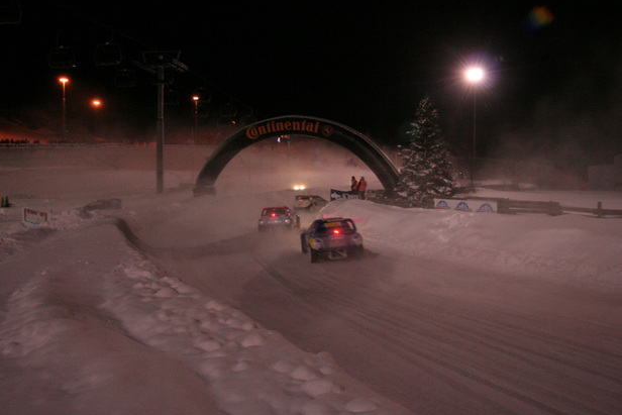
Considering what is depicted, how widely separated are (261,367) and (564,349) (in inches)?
164

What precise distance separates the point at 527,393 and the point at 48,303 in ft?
21.4

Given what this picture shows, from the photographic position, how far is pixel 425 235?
1506 centimetres

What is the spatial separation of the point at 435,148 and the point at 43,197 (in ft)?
119

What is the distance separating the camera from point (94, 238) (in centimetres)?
1332

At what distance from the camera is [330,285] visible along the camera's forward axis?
9978 millimetres

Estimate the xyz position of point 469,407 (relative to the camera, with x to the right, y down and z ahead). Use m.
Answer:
(1.60, 2.03, 4.27)

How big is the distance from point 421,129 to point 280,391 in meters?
25.0

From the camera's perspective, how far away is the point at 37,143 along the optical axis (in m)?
64.0

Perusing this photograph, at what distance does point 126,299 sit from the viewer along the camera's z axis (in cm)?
712

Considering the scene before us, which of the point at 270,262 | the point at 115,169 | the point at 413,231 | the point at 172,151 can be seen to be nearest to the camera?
the point at 270,262

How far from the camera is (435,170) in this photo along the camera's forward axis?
1051 inches

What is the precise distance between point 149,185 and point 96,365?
5141 cm

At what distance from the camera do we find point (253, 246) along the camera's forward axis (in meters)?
16.6

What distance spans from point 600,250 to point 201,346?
9618 mm

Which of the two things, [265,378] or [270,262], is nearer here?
[265,378]

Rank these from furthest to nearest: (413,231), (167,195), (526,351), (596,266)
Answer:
(167,195) → (413,231) → (596,266) → (526,351)

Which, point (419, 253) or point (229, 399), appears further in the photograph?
point (419, 253)

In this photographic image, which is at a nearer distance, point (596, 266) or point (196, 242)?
point (596, 266)

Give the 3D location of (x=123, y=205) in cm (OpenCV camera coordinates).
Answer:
(-1388, -15, 3058)

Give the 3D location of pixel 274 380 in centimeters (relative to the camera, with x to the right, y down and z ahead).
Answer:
(-37, 175, 422)

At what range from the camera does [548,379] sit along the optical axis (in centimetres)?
487

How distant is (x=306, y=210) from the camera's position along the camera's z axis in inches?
1200
